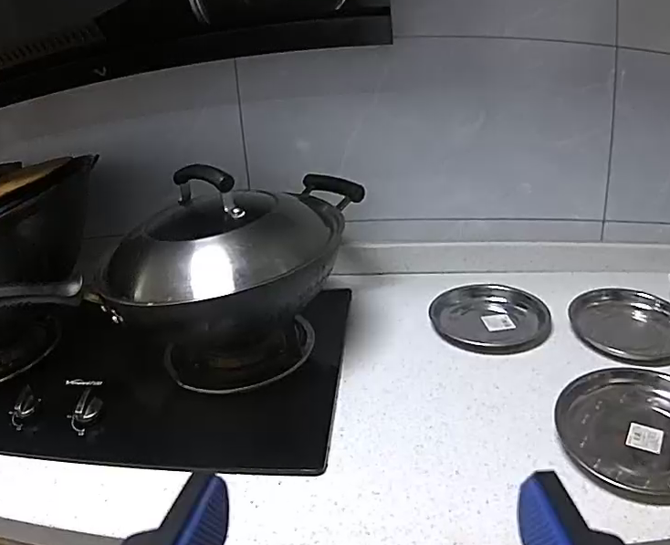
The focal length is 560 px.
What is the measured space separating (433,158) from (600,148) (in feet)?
0.877

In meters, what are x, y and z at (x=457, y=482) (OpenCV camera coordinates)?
(0.115, 0.197, 0.494)

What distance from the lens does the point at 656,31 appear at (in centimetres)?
70.3

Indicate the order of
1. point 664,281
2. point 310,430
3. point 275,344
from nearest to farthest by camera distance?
point 310,430 → point 275,344 → point 664,281

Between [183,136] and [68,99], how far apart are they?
8.77 inches

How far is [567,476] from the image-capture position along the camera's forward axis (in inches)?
18.92

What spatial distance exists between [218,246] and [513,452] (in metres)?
0.370

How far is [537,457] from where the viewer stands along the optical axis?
0.511 m

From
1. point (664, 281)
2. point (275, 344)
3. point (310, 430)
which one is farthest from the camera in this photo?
point (664, 281)

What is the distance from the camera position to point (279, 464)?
1.742ft

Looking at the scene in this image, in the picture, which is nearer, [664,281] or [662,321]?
[662,321]

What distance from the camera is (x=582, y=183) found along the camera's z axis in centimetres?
82.7

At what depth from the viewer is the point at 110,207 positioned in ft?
3.026

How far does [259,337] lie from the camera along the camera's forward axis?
656 mm

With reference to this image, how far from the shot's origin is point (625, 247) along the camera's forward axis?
0.851 metres

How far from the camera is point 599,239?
2.833 ft

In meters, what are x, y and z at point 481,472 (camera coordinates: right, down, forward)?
(0.140, 0.191, 0.502)

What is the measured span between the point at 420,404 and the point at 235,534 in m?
0.252

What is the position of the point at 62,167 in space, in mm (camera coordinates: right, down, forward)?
(-369, -149, 690)

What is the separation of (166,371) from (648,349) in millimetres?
630

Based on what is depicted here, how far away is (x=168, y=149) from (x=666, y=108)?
0.798 metres

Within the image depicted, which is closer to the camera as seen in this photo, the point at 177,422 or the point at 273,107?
the point at 177,422

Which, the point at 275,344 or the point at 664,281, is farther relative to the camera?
the point at 664,281
